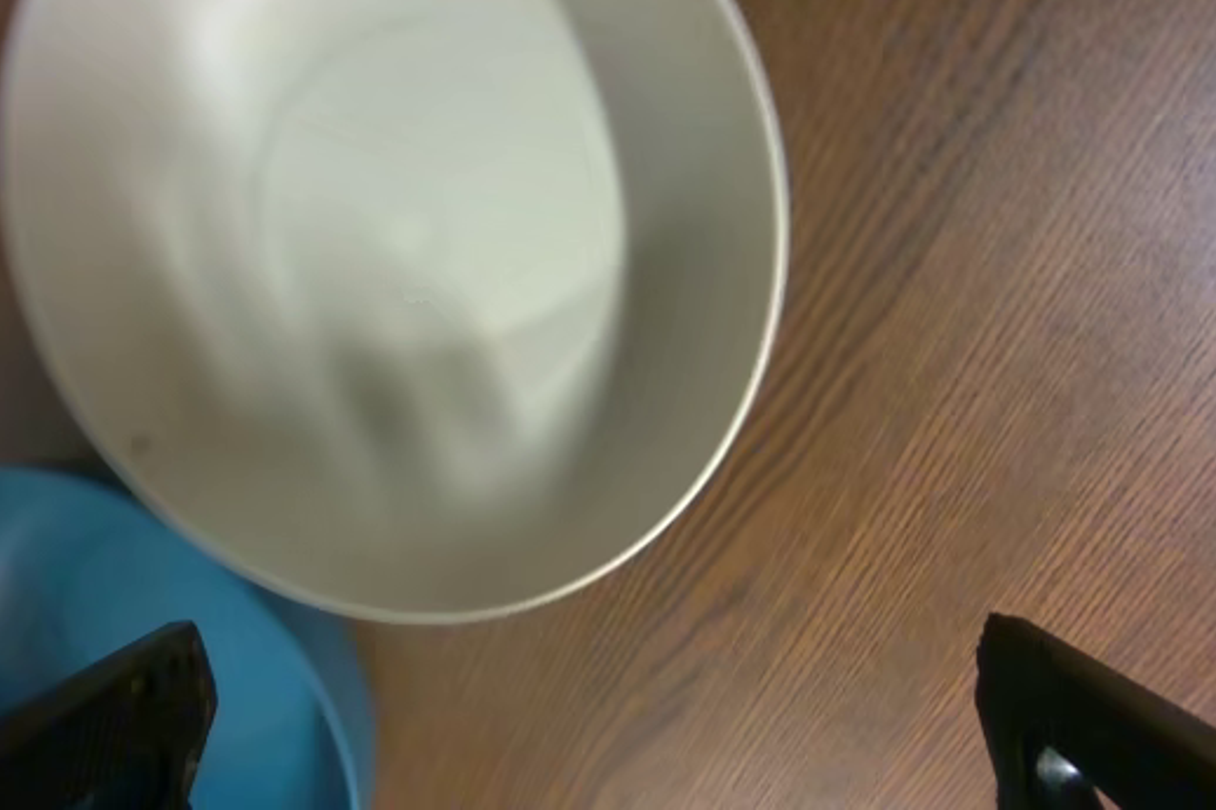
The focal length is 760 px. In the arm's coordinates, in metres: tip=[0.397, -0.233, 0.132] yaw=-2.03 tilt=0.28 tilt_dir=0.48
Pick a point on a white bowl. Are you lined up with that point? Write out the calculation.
White bowl: pixel (390, 186)
Going straight down, the gripper lands at: (679, 392)
Offset right in the image ≈ -0.088 m
Offset up in the image ≈ 0.056 m
Image right, in the arm's axes = (cos(yaw), sin(yaw)) = (cos(-2.03), sin(-2.03)) = (-0.443, -0.896)
Image up, in the arm's axes = (-sin(yaw), cos(yaw)) = (0.896, -0.443)
Move = offset right × image right + offset up × image up = -0.088 × (-0.443, -0.896) + 0.056 × (0.896, -0.443) = (0.089, 0.054) m
New position = tip + move = (0.397, -0.233) + (0.089, 0.054) = (0.486, -0.179) m
Length of the move = √(0.089² + 0.054²) = 0.104 m
Lined up (within 0.02 m)? 0.104 ≥ 0.02, so no
